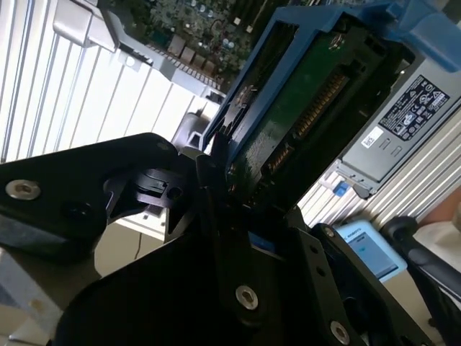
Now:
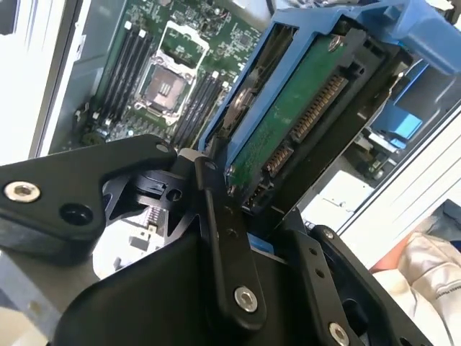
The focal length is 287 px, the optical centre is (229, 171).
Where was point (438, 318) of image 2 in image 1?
out of view
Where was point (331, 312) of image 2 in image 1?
on the gripper
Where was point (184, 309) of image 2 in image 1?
on the gripper
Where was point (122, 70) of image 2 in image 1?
out of view
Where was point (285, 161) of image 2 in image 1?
moved
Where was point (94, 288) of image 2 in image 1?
on the gripper
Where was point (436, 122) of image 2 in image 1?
out of view
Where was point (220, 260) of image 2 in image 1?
on the gripper
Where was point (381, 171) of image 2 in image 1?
out of view
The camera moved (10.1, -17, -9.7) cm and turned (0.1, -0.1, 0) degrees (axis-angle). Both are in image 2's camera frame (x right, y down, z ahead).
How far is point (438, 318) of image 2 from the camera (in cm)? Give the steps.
Match in image 1: out of view, so can't triangulate
Depth: about 85.3 cm
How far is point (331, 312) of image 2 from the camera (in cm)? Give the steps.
Match in image 1: it moves with the camera, so can't triangulate
Depth: about 7.5 cm
